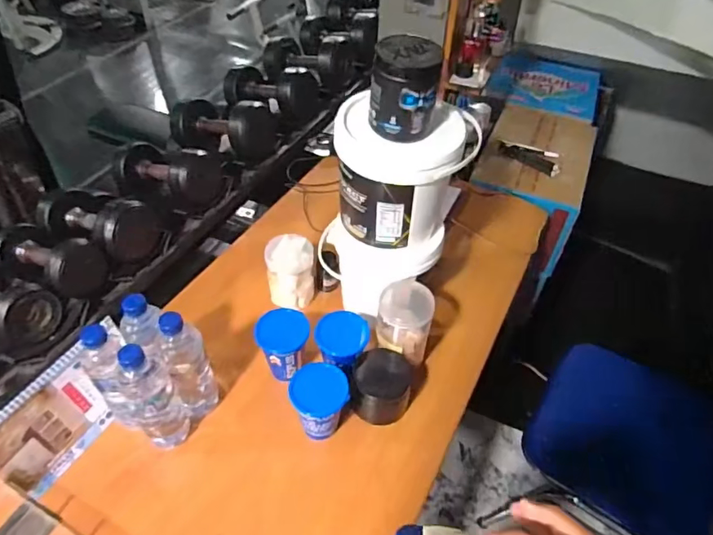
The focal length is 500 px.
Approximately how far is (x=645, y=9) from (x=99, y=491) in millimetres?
1777

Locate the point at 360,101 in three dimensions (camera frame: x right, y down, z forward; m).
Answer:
(0.007, -0.255, 0.762)

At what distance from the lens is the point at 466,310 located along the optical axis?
995mm

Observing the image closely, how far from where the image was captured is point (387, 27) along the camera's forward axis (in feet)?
3.976

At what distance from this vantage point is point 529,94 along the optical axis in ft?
5.607

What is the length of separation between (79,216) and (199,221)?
0.835ft

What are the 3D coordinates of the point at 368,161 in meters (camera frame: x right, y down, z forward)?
(0.018, -0.157, 0.735)

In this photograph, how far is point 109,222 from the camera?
93.5 centimetres

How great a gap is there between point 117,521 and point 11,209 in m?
0.990

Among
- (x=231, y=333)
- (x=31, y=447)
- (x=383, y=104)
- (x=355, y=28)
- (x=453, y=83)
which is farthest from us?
(x=355, y=28)

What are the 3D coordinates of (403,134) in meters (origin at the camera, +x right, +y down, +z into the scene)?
(0.069, -0.194, 0.725)

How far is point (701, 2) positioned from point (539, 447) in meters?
1.235

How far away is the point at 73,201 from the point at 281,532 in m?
0.808

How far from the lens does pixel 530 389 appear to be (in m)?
1.674

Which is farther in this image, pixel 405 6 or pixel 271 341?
pixel 405 6

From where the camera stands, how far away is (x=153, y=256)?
103.6cm

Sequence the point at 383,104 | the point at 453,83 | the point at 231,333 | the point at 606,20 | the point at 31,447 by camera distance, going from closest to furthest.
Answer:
the point at 383,104
the point at 31,447
the point at 231,333
the point at 453,83
the point at 606,20

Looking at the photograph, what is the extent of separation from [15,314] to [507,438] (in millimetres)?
1481

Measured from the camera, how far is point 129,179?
46.86 inches

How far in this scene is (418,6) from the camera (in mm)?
1157

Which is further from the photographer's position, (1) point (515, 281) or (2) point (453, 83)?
(2) point (453, 83)

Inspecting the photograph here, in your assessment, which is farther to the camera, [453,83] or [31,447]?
[453,83]

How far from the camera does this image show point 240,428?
0.837 meters
